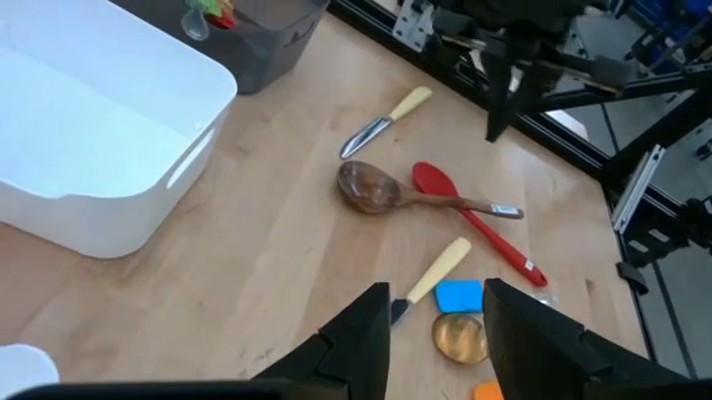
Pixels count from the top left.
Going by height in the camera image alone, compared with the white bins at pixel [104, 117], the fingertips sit lower.
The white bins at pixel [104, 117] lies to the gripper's left.
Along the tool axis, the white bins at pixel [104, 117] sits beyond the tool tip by 8 inches.
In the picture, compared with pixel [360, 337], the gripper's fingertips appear higher.
